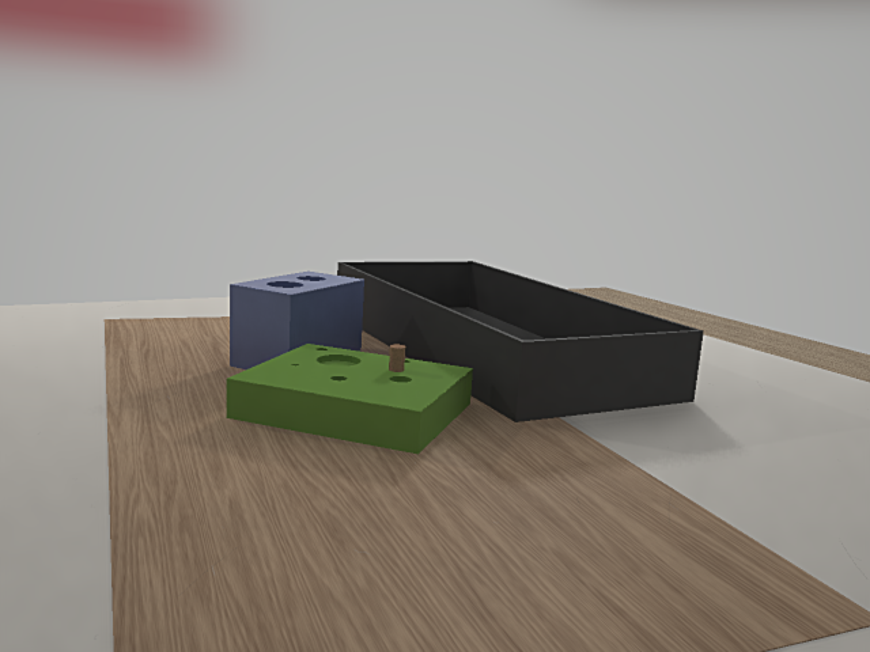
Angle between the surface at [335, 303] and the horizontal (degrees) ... 90 degrees
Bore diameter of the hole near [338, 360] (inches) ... 1.4 in
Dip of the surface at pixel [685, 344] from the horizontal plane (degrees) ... 90 degrees
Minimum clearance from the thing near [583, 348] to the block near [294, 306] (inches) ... 1.5 in
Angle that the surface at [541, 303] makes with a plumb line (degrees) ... 0 degrees
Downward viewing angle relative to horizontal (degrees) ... 12 degrees
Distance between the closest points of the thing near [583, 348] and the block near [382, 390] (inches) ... 0.4 in
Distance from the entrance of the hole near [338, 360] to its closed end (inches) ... 0.2 in
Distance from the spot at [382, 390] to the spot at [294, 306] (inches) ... 5.7 in
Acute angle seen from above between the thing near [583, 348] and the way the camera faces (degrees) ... 28 degrees
